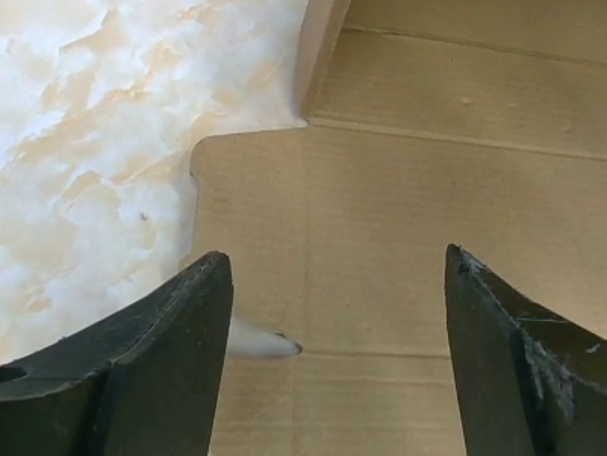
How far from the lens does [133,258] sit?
217mm

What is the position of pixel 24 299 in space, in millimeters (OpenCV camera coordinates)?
(-95, 24, 208)

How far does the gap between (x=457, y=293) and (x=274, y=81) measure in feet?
0.48

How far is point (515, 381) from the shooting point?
8.8cm

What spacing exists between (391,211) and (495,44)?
10.0cm

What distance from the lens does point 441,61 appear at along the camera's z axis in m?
0.26

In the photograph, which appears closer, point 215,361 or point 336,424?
point 215,361

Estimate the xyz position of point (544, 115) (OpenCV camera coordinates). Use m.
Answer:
(0.111, -0.052, 0.264)

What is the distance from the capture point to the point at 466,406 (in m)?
0.12

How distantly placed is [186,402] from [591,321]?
7.59 inches

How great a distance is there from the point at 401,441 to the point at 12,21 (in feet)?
0.72

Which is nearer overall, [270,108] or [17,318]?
[17,318]

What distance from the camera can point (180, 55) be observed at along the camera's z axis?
9.48 inches

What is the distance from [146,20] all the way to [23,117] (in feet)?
0.20

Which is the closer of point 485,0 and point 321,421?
point 321,421

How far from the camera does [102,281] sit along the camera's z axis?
0.21 metres

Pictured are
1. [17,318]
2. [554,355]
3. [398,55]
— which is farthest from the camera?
[398,55]

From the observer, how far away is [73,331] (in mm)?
208

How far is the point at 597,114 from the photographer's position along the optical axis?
0.27m

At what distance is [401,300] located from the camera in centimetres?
23.0

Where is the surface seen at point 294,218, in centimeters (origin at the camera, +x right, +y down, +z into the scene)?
(-0.3, -0.4, 23.0)

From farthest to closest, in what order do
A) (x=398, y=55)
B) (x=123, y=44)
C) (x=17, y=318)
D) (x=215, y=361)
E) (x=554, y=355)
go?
(x=398, y=55)
(x=123, y=44)
(x=17, y=318)
(x=215, y=361)
(x=554, y=355)
